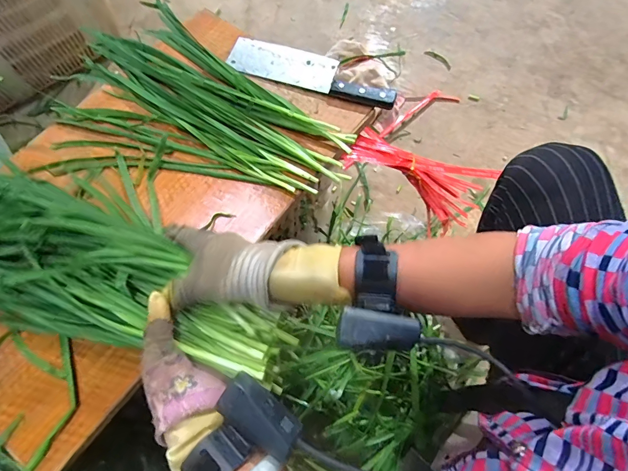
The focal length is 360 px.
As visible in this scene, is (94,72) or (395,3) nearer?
(94,72)

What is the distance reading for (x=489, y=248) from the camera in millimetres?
293

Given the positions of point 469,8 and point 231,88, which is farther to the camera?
point 469,8

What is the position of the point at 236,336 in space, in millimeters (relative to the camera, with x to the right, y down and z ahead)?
(-72, 95, 337)

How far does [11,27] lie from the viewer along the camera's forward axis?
2.565 feet

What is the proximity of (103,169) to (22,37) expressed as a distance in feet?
1.979

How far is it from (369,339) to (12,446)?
0.383m

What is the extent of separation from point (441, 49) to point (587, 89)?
1.313 feet

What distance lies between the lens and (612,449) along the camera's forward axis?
0.196 metres

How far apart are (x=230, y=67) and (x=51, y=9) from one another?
1.930 feet

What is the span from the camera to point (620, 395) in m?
0.220

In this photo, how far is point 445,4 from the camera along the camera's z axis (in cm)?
108.3

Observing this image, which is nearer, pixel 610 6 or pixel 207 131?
pixel 207 131

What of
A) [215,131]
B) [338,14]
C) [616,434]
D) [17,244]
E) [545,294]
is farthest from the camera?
[338,14]

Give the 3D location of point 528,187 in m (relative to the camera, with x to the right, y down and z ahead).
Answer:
(0.229, -0.052, 0.386)

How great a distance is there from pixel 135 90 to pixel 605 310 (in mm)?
603

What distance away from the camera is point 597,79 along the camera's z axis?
98.0 centimetres

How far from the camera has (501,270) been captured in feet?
0.948

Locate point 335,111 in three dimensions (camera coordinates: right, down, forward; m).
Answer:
(0.033, -0.187, 0.542)

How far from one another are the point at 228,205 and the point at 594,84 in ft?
3.496

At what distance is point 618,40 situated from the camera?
3.347 ft

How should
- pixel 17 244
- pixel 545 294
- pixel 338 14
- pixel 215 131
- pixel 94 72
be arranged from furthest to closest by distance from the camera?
pixel 338 14 > pixel 94 72 > pixel 215 131 > pixel 17 244 > pixel 545 294

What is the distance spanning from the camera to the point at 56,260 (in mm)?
387
